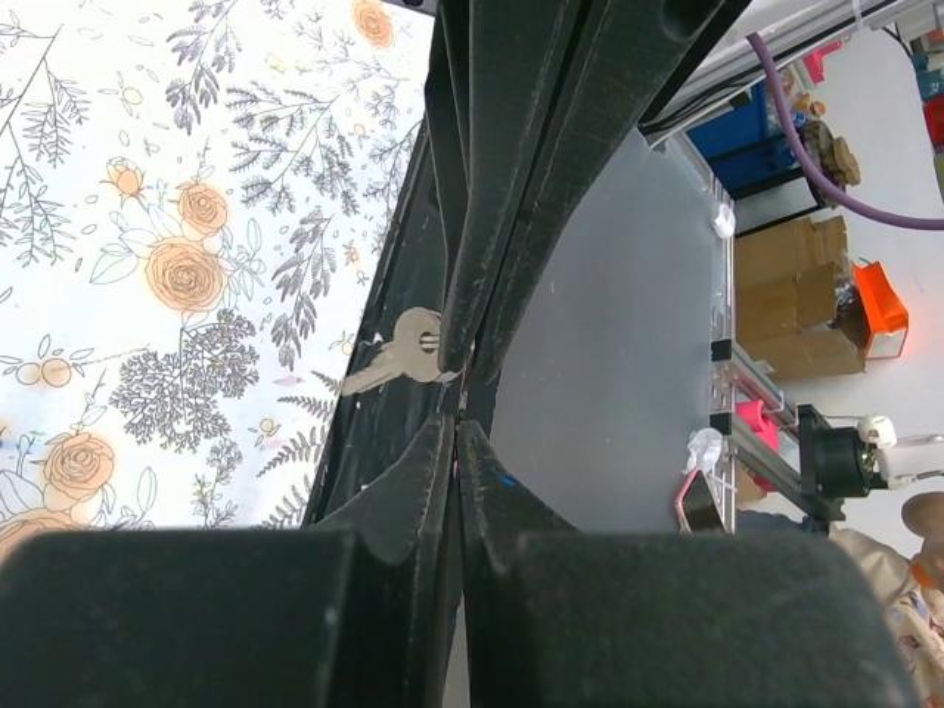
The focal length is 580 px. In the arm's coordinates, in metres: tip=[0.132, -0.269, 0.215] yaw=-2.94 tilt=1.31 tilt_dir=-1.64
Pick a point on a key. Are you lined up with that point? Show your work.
Key: pixel (410, 354)
Where the gripper would land if lowered straight down: (179, 484)
Offset right in the picture: about -0.009 m (measured parallel to the ground, though from here the point appears right of the landing spot)
Offset up in the picture: about 0.020 m
Picture right, in the arm's axes = (cos(yaw), sin(yaw)) = (cos(-2.94), sin(-2.94)) = (-0.980, -0.200)
Picture up, in the arm's axes = (-sin(yaw), cos(yaw)) = (0.200, -0.980)
Move = offset right * picture right + offset up * picture up = -0.009 * (-0.980, -0.200) + 0.020 * (0.200, -0.980) = (0.013, -0.018) m
Target = tip + move = (0.132, -0.269) + (0.013, -0.018) = (0.145, -0.287) m
Length of the move = sqrt(0.013^2 + (-0.018)^2) = 0.022 m
Lined up (within 0.02 m)? 0.022 >= 0.02, so no
